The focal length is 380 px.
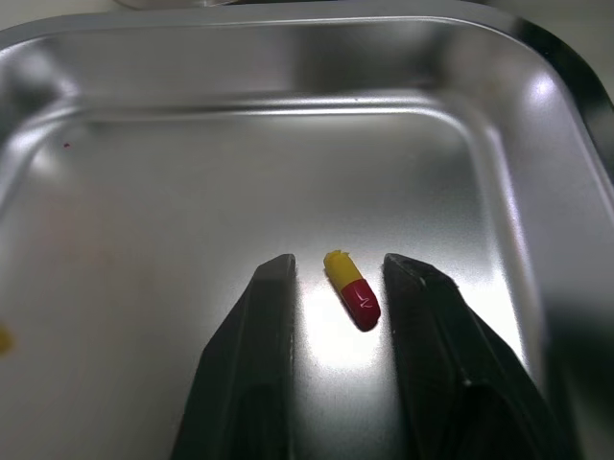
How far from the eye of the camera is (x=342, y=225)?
11.1cm

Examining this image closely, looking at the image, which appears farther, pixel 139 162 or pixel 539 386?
pixel 139 162

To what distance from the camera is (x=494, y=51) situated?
11.3cm

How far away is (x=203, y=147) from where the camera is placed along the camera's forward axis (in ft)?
0.427

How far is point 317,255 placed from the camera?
10.7cm

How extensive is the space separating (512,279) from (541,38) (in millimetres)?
71

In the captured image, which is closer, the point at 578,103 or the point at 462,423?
the point at 462,423

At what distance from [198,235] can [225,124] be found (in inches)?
1.80

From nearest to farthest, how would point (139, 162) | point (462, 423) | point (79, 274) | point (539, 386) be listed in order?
point (462, 423)
point (539, 386)
point (79, 274)
point (139, 162)

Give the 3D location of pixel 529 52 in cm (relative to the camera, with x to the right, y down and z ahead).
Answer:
(6.4, -5.2, 10.8)

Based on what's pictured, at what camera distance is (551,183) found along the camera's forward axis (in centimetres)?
9.8

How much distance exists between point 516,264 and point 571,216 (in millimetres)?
18

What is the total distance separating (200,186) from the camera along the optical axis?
122 mm

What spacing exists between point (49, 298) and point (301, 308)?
2.83 inches

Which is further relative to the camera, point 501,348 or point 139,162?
point 139,162

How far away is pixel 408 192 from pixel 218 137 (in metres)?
0.068

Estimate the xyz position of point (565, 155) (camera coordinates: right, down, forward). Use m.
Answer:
(0.066, -0.019, 0.096)

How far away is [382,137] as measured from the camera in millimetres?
127

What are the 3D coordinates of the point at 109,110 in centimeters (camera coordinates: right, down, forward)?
(-7.5, -4.5, 13.9)

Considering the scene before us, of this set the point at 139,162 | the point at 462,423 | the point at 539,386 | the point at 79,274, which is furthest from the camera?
the point at 139,162

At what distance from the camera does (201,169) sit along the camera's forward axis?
125 mm

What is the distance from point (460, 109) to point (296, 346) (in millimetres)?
94

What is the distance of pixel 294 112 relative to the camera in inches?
5.30
